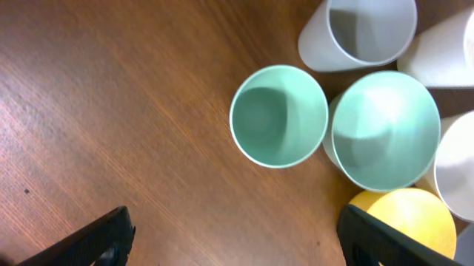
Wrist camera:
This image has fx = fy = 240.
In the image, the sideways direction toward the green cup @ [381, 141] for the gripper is right.
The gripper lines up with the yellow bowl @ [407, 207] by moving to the right.
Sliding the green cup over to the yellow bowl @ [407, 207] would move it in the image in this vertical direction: down.
